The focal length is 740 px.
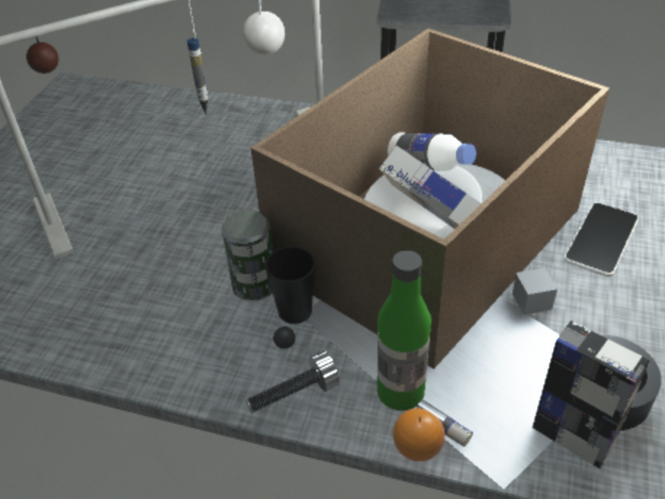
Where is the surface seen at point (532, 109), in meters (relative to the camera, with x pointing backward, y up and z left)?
(-1.111, 0.211, -0.300)

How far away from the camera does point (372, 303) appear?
0.964 meters

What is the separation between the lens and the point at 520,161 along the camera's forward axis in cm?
118.1

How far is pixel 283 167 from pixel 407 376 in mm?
298

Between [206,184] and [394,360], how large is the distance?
1.797 feet

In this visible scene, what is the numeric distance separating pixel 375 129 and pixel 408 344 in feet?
1.461

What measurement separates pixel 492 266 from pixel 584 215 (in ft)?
0.933

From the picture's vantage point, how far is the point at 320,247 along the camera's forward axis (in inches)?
38.21

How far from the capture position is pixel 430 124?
4.146 ft

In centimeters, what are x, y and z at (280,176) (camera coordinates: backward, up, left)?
(-93.8, 9.4, 6.6)

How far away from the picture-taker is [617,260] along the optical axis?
1.075 meters

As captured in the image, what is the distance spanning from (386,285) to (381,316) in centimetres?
9.5

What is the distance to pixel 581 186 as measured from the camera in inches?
44.24

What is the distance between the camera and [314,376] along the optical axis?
3.010ft

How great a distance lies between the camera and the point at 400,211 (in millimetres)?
1135

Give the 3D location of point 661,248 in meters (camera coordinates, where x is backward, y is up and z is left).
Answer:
(-1.101, 0.001, -0.486)

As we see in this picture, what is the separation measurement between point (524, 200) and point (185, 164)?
62.1cm

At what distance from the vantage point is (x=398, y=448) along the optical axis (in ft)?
2.771
